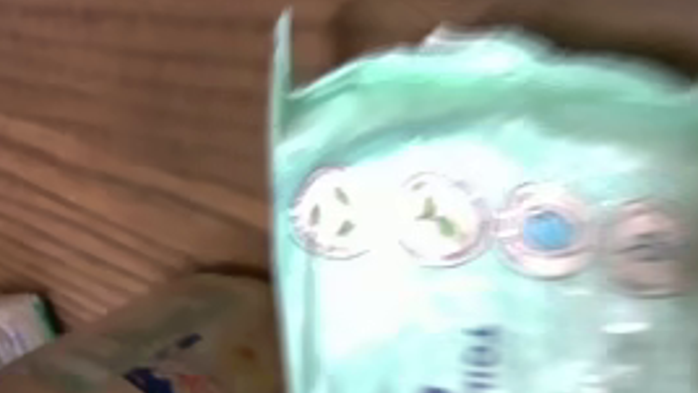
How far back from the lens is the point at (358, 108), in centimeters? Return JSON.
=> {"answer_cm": 12}
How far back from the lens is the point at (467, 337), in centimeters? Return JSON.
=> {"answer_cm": 12}
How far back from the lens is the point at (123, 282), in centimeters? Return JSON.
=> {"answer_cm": 21}
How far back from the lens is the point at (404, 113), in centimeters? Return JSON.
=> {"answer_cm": 12}
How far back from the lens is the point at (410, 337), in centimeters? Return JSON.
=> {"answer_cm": 12}
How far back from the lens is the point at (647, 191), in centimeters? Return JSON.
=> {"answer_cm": 10}
